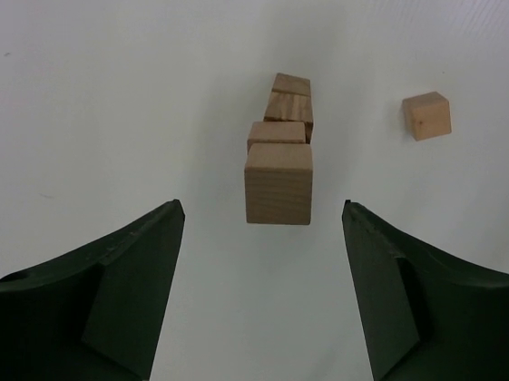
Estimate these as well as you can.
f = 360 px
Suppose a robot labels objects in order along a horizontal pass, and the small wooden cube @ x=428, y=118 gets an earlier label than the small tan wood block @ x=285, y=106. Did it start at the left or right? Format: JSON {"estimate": "right"}
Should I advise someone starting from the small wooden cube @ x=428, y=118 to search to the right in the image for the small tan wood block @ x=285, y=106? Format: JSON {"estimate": "no"}
